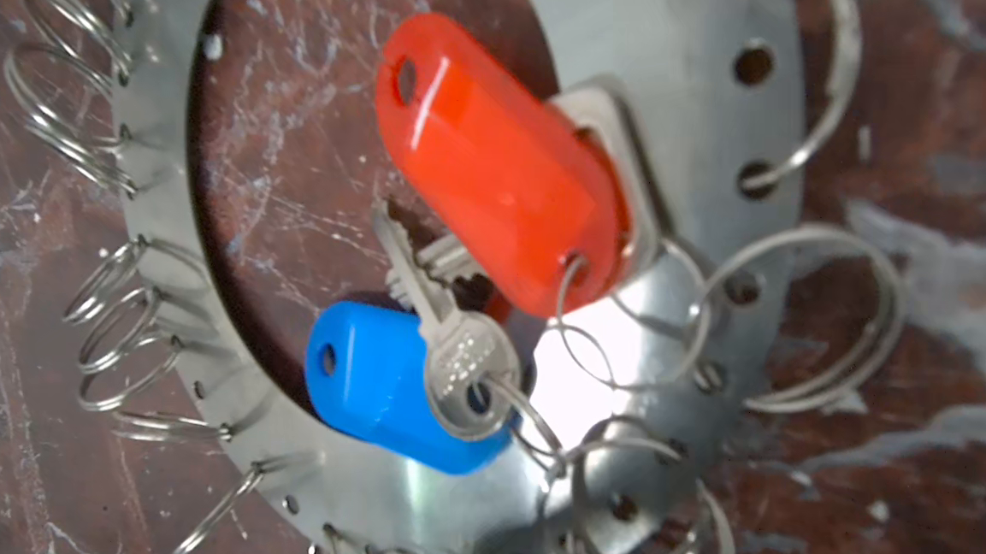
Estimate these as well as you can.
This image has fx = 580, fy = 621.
To make the orange-red key at <522, 189>'s bounding box enclose the blue key at <363, 370> as well, do you extend it on the left or right side?
a: left
b: right
Answer: a
From the camera's view, is the claim 'the orange-red key at <522, 189> is not left of the blue key at <363, 370>' mistaken?
a: no
b: yes
Answer: a
